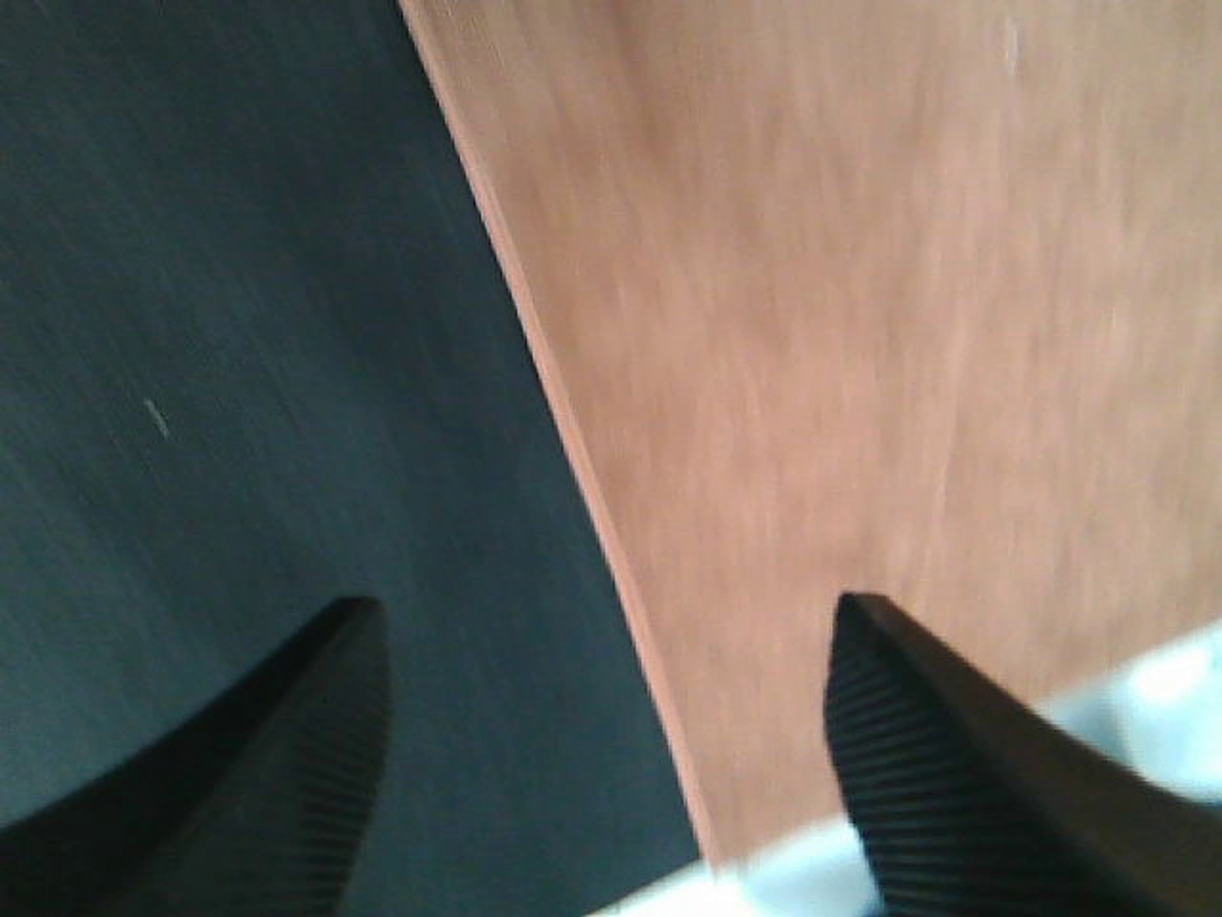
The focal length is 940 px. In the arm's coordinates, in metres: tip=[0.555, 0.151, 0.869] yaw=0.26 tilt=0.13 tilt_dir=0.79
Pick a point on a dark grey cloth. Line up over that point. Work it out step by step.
Dark grey cloth: at (273, 409)
Spot straight below the gripper: (542, 394)
Error right in the picture ≈ -0.066 m
Error up in the picture ≈ -0.002 m
Picture right, in the arm's axes = (cos(yaw), sin(yaw)) = (cos(0.26), sin(0.26)) = (0.966, 0.257)
Picture up, in the arm's axes = (-sin(yaw), cos(yaw)) = (-0.257, 0.966)
Move = error right × picture right + error up × picture up = -0.066 × (0.966, 0.257) + (-0.002) × (-0.257, 0.966) = (-0.063, -0.019) m
Target = tip + move = (0.555, 0.151) + (-0.063, -0.019) = (0.492, 0.132) m
Length of the move = √((-0.063)² + (-0.019)²) = 0.066 m
Lined up before the move (within 0.02 m)? 0.066 ≥ 0.02, so no
